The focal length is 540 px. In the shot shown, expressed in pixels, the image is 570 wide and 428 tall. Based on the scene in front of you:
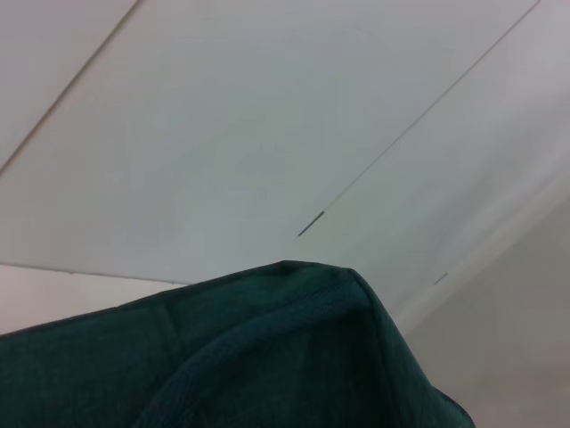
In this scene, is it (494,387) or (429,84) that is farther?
(494,387)

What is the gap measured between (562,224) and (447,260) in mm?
545

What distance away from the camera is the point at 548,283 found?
1563mm

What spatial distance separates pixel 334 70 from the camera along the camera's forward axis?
451mm

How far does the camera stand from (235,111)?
0.42 m

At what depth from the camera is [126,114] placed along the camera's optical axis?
359 millimetres

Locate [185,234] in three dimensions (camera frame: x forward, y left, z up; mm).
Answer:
(512, 89, -18)

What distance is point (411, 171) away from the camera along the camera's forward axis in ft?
2.33

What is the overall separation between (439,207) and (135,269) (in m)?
0.56

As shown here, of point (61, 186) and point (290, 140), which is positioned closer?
point (61, 186)

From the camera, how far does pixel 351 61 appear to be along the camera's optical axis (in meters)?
0.46

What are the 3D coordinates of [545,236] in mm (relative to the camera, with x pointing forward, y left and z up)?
(1580, -767, -59)

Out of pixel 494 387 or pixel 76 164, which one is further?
pixel 494 387

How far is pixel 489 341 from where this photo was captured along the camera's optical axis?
1608mm

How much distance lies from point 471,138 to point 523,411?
1.13 metres

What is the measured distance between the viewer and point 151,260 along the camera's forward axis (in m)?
0.51

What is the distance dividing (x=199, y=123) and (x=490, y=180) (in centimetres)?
68.4

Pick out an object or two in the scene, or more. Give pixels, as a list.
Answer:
- bag [267, 358]
